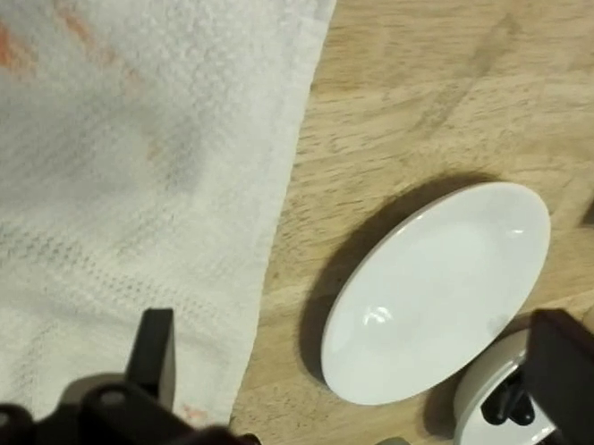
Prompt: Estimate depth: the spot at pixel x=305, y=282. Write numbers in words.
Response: Fifteen inches

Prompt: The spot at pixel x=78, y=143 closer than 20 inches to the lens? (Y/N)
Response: Y

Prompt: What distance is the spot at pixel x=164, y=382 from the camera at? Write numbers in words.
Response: Five inches

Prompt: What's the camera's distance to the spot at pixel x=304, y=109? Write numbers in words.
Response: Twelve inches

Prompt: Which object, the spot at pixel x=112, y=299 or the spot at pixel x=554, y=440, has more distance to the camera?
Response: The spot at pixel x=554, y=440

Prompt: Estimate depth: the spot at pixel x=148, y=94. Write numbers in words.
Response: Ten inches

